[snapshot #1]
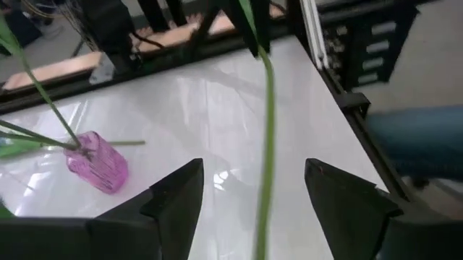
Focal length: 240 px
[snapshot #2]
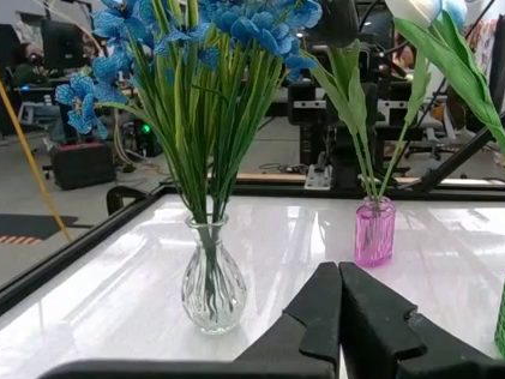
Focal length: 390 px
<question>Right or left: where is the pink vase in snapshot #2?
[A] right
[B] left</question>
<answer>[A] right</answer>
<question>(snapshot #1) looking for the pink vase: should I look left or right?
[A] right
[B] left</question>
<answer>[B] left</answer>
